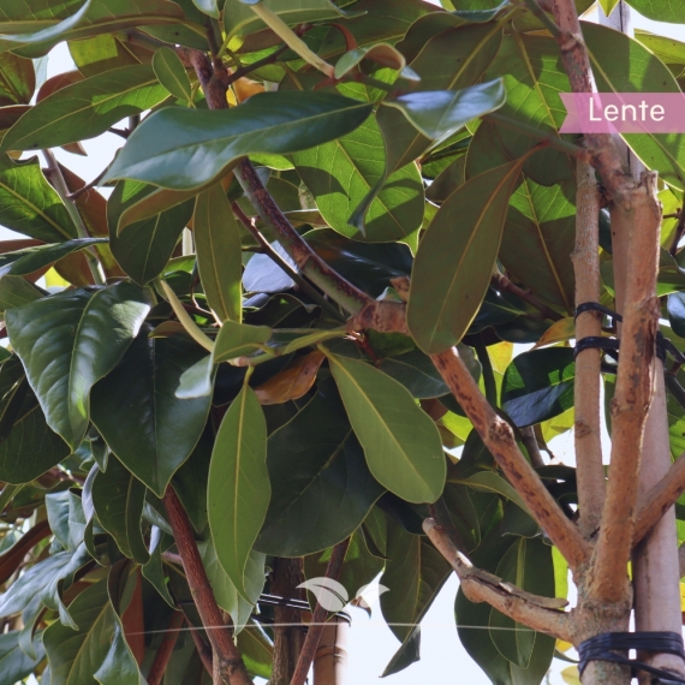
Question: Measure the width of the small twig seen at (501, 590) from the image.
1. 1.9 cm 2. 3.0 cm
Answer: 1

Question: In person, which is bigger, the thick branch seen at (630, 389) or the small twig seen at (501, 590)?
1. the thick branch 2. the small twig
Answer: 1

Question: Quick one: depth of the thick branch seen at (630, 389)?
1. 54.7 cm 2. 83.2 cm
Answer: 2

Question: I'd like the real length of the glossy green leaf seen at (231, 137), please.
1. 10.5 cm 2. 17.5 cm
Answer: 2

